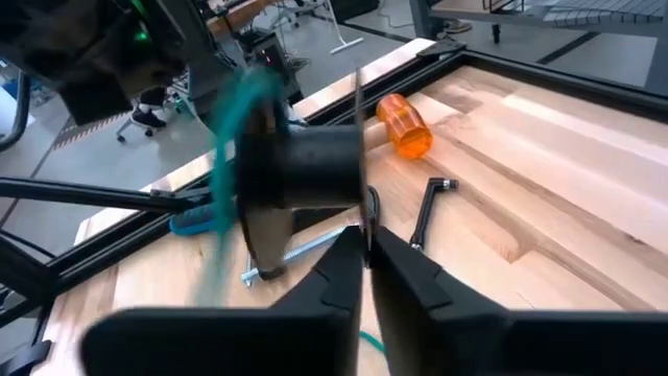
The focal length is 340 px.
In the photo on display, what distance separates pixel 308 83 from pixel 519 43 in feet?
5.108

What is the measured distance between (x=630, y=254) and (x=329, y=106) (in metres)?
0.440

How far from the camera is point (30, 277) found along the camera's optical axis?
0.461 m

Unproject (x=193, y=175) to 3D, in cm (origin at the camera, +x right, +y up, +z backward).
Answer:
(-24.7, 1.9, -60.0)

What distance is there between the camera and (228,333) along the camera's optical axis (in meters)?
0.034

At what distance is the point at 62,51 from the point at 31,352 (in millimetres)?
437

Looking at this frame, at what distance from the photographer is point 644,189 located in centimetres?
29.6

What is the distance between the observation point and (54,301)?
0.478 meters

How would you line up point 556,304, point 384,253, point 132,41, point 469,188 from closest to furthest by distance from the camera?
1. point 384,253
2. point 132,41
3. point 556,304
4. point 469,188

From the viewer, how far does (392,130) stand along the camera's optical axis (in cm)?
42.7

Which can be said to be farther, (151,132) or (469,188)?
(151,132)

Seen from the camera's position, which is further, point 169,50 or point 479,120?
point 479,120

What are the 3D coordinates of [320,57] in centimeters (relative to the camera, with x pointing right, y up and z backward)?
(-10.6, 120.8, -316.6)

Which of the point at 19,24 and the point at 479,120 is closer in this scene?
the point at 19,24

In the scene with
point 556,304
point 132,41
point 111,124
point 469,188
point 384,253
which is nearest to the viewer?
point 384,253

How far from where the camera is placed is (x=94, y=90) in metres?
0.216

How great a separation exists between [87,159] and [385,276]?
4.114 meters

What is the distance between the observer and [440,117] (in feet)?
1.569

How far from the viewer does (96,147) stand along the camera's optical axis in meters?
3.530

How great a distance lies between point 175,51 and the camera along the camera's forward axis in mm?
248

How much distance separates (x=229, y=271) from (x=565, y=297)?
1.098 ft

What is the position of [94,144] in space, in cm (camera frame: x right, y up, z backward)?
(-258.4, 45.4, -363.2)

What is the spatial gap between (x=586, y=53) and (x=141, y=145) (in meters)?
3.433
